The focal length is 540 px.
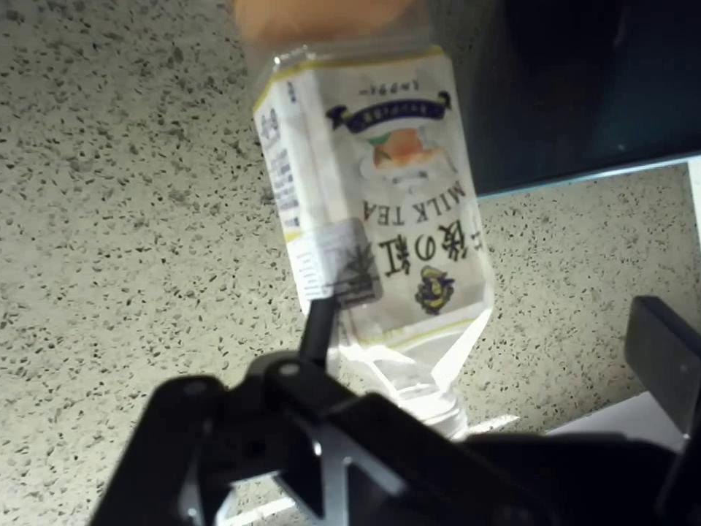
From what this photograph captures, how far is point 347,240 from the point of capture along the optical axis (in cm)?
16.2

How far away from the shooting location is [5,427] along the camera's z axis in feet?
0.93

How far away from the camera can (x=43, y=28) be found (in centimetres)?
29.2

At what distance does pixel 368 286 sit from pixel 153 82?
0.699 feet

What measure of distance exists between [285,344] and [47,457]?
13.4 centimetres

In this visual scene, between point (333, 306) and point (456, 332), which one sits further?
point (456, 332)

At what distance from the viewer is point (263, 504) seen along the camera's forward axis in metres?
0.33

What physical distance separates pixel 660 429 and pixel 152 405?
1.370 ft

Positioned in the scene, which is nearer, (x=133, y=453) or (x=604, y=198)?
(x=133, y=453)

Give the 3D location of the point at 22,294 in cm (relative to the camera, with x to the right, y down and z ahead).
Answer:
(-16.7, 1.6, 28.6)

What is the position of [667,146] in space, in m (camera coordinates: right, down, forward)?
(0.086, -0.032, 0.140)

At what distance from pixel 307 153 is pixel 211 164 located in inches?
6.67

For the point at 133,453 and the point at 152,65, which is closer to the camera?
the point at 133,453

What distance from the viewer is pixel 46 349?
0.29 m

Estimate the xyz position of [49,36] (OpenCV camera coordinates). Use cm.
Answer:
(-15.7, -11.9, 29.2)

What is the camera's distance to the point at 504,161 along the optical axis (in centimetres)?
19.2

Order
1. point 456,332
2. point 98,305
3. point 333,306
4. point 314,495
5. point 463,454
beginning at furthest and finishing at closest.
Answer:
point 98,305 → point 456,332 → point 333,306 → point 314,495 → point 463,454

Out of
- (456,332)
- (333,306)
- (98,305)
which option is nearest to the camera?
(333,306)

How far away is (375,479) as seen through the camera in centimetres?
8.4

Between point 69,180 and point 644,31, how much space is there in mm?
274

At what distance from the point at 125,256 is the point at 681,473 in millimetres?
284

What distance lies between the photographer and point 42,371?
11.34 inches

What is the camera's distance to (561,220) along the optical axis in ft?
1.30
